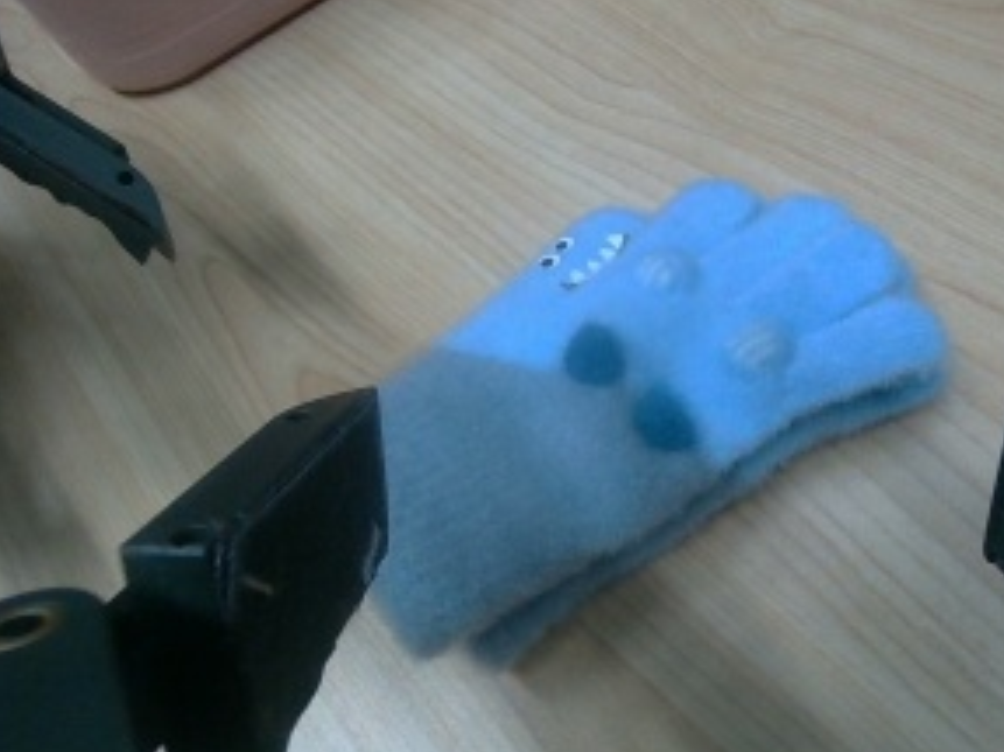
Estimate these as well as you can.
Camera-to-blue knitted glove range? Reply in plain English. The distance from the camera to the blue knitted glove comes out to 15 centimetres.
